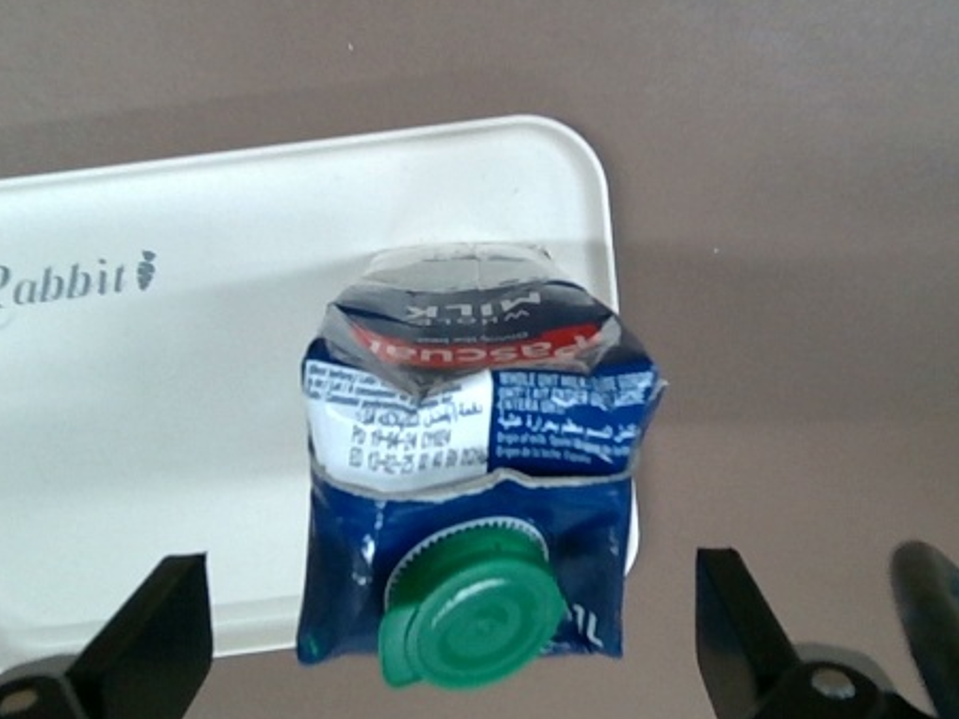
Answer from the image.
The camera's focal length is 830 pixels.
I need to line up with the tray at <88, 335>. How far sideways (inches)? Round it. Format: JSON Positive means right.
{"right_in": -6}

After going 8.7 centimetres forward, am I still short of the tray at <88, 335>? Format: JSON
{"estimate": true}

